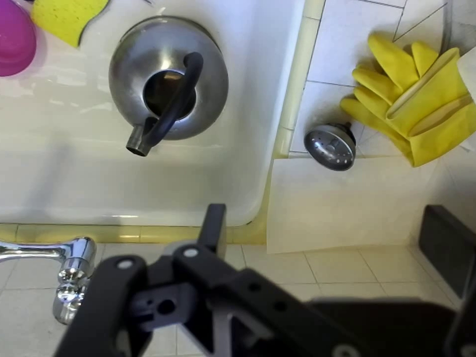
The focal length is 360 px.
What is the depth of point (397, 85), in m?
0.48
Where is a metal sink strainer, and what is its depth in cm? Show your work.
Pixel: (328, 139)
Endpoints: (306, 148), (355, 146)
Size in the image = √((355 - 306)² + (148 - 146)²) = 49 px
Physical size ≈ 7.4 cm
Distance from the camera = focal length × physical size / size in the image = 360 × 7.4 / 49 = 54.4 cm
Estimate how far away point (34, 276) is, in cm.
50.4
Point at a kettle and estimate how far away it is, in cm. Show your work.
Pixel: (168, 67)
Endpoints: (112, 97), (225, 64)
Size in the image = √((225 - 112)² + (97 - 64)²) = 118 px
Physical size ≈ 18.1 cm
Distance from the camera = focal length × physical size / size in the image = 360 × 18.1 / 118 = 55.2 cm
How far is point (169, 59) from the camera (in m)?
0.52
